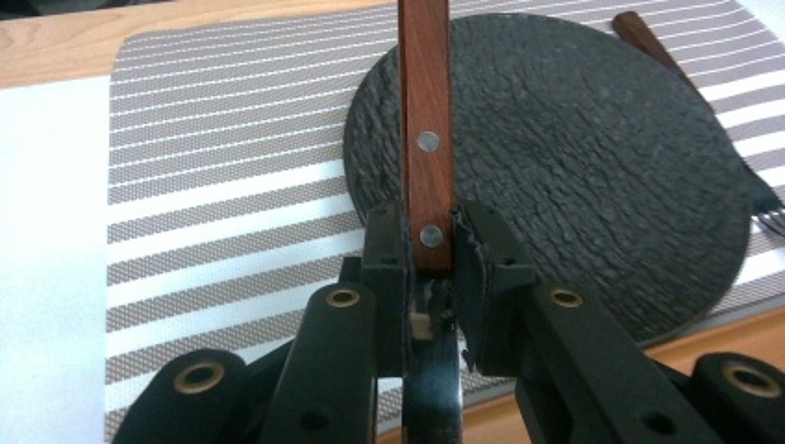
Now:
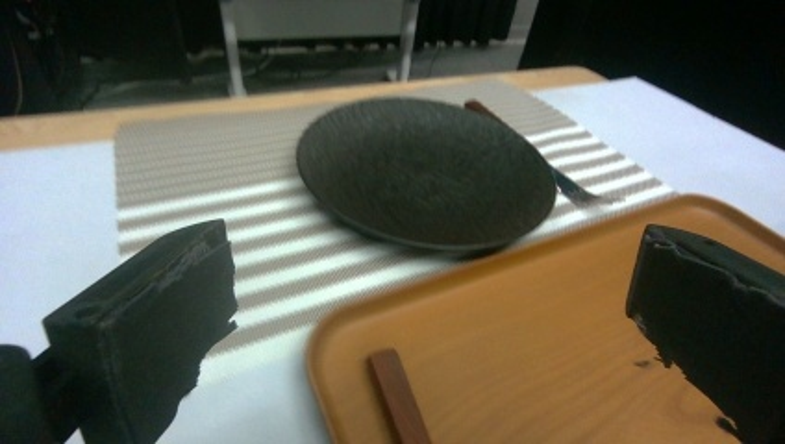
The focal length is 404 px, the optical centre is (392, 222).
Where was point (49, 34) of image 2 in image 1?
out of view
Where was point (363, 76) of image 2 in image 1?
out of view
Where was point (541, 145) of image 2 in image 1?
[729, 109]
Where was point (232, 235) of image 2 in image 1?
[251, 261]
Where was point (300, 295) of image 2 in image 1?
hidden
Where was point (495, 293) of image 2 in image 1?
hidden
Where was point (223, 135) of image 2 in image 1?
[251, 70]
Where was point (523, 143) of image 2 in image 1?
[705, 117]
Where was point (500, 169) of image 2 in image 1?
[658, 166]
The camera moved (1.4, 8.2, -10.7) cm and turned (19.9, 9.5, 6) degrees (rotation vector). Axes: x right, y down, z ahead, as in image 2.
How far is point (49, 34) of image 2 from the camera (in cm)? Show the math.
Same point in image 1: out of view, so can't triangulate
Depth by eye ≈ 135.9 cm
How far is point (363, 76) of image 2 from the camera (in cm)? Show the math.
Same point in image 1: out of view, so can't triangulate
Depth by eye ≈ 198.6 cm
